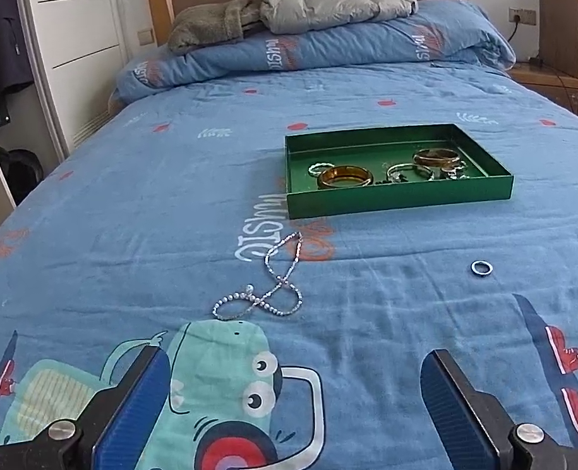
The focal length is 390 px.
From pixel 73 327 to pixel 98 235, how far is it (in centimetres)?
18.6

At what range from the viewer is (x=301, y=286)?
14.89 inches

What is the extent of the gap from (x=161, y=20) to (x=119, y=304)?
1.783 m

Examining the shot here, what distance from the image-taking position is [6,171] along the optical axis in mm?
1209

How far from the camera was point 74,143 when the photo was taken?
1426 mm

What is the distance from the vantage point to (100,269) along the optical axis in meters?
0.450

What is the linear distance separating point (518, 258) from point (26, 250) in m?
0.696

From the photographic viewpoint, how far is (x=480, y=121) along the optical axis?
73.3 centimetres

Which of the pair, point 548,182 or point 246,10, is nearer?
point 548,182

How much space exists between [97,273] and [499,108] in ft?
2.922

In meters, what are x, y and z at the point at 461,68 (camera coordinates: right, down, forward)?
(0.613, -0.599, 1.207)

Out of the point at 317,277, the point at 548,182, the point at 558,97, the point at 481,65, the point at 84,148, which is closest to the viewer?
the point at 317,277

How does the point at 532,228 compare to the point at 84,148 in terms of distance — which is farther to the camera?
the point at 84,148

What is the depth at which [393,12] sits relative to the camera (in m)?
1.251

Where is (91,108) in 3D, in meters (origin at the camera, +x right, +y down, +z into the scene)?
(-0.895, -0.576, 1.537)

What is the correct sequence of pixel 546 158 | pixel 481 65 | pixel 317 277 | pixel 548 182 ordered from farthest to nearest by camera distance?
pixel 481 65
pixel 546 158
pixel 548 182
pixel 317 277

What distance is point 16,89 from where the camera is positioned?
3.799 feet

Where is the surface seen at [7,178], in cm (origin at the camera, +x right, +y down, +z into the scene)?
(-110.5, -23.1, 122.6)

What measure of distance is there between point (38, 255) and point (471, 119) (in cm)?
86.2

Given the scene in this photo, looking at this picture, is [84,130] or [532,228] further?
[84,130]

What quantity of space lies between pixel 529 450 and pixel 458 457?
0.91 inches

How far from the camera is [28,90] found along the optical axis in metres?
1.232

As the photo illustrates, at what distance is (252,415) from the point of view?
274 millimetres
